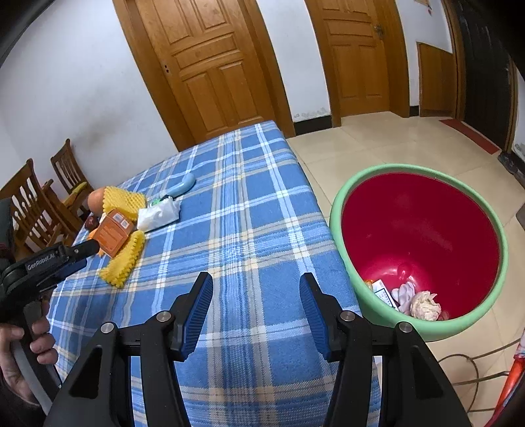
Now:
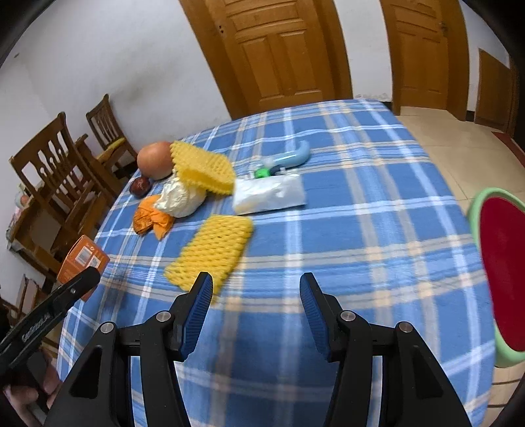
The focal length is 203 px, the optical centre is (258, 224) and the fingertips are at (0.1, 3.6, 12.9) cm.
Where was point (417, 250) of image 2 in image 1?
[249, 235]
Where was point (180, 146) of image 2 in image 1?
[108, 190]
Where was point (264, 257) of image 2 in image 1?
[152, 257]
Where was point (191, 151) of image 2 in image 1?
[115, 193]
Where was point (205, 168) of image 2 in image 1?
[124, 204]
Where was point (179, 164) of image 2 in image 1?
[105, 203]
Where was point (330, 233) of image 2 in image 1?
[190, 234]
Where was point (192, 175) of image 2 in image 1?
[116, 211]
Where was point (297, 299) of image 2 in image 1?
[164, 279]
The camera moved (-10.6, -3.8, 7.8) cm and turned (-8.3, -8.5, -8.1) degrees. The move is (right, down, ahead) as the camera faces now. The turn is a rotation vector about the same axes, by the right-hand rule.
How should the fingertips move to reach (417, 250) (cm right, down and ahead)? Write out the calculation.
In image 1: (249, 235)
Lens distortion: too large to triangulate
Depth by eye ≈ 12.5 cm
Right of the camera ≈ 12.8 cm
Down from the camera ≈ 2.1 cm
Offset = (right, down, depth) - fingertips = (12.8, 2.1, 12.5) - (0.1, 3.6, 12.9) = (12.7, -1.5, -0.4) cm
Would the fingertips close on that exact spot? no
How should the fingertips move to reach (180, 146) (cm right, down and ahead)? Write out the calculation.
In image 1: (108, 190)
Lens distortion: too large to triangulate
Depth by eye ≈ 21.3 cm
Right of the camera ≈ -9.1 cm
Down from the camera ≈ -9.2 cm
Offset = (right, down, depth) - fingertips = (-9.1, -9.2, 21.3) - (0.1, 3.6, 12.9) = (-9.2, -12.8, 8.4) cm
Would the fingertips close on that exact spot? no
